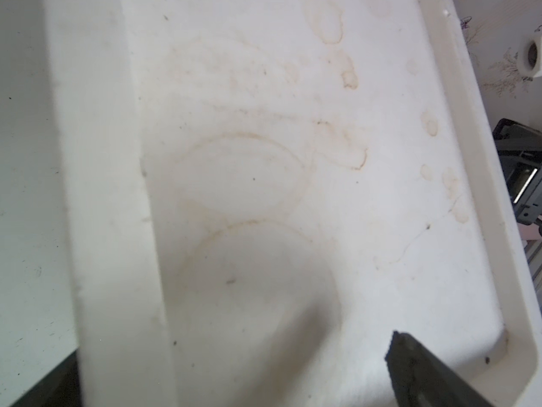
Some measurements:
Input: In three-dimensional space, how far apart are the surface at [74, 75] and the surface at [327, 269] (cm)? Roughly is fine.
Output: around 10 cm
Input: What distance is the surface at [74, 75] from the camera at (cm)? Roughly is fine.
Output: around 6 cm
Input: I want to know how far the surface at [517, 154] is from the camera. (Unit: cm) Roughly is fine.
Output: around 24 cm
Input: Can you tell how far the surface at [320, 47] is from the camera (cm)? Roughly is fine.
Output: around 12 cm
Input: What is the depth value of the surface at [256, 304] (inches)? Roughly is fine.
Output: around 4 in
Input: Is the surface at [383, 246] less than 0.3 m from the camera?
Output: yes
